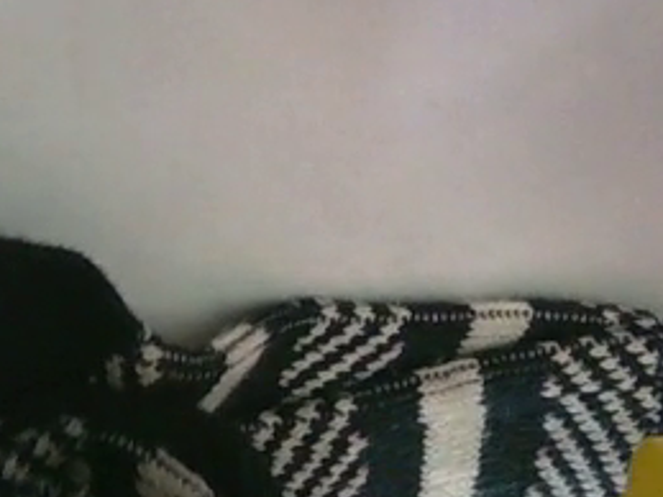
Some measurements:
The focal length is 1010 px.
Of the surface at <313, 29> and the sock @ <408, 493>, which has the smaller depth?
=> surface at <313, 29>
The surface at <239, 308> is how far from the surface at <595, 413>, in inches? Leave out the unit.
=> 2.6
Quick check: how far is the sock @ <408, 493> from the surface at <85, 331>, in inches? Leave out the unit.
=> 2.7
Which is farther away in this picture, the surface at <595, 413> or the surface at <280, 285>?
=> surface at <595, 413>
